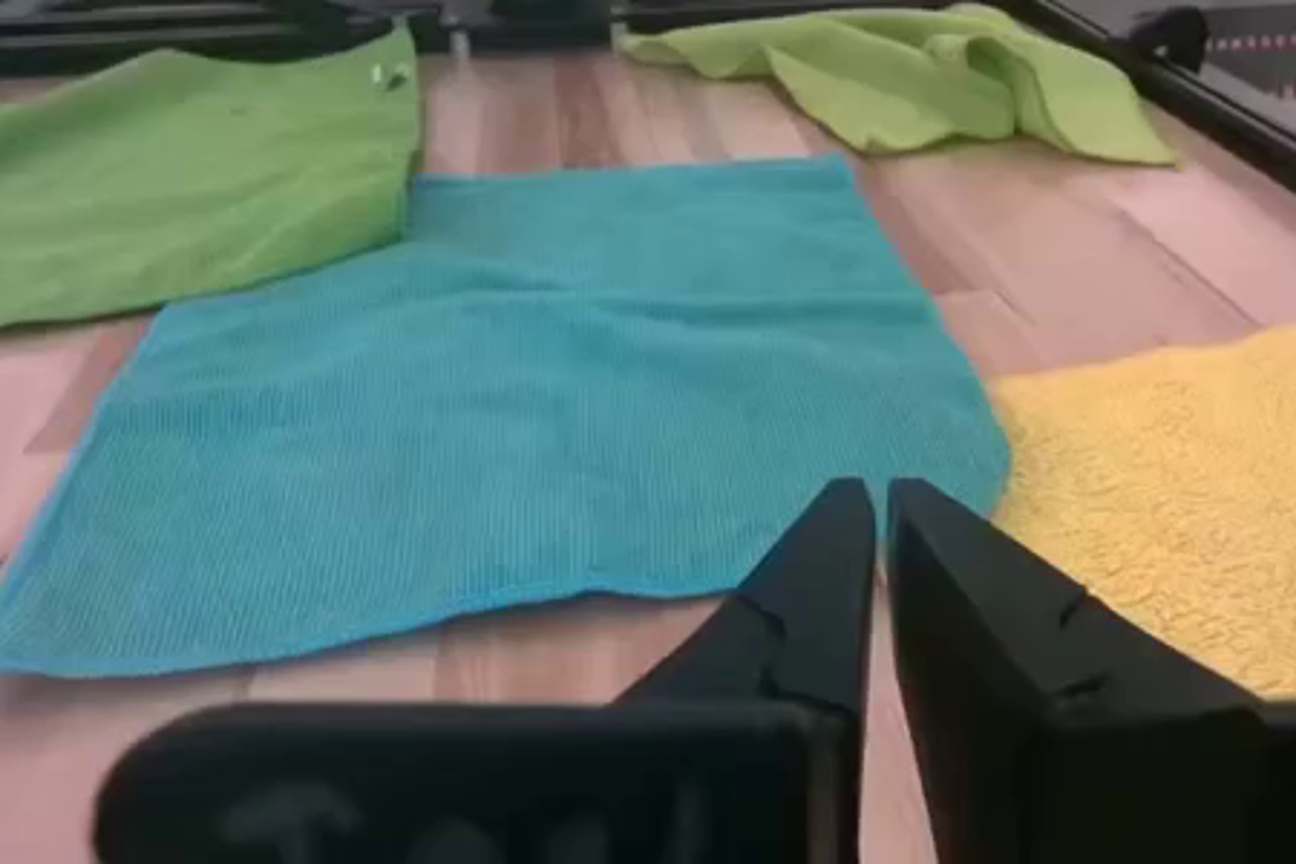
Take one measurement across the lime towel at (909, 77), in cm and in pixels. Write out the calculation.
Real size ≈ 27.7 cm
Edges: (691, 68), (1134, 87)
Size in the image = sqrt((1134 - 691)^2 + (87 - 68)^2) = 443 px
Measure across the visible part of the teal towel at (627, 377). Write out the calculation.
Real size ≈ 29.7 cm
Edges: (72, 461), (940, 330)
Size in the image = sqrt((940 - 72)^2 + (461 - 330)^2) = 878 px
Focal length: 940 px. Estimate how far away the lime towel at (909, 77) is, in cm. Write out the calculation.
Distance = focal length * real size / size in the image = 940 * 27.7 / 443 = 58.8 cm
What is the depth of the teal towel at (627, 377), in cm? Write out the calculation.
Distance = focal length * real size / size in the image = 940 * 29.7 / 878 = 31.8 cm
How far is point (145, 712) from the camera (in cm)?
22.2
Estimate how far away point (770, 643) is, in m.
0.066
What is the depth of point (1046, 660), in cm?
6.3
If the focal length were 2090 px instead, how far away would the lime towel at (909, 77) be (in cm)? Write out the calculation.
Distance = focal length * real size / size in the image = 2090 * 27.7 / 443 = 130.7 cm
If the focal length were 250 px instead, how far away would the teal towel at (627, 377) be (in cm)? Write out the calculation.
Distance = focal length * real size / size in the image = 250 * 29.7 / 878 = 8.5 cm
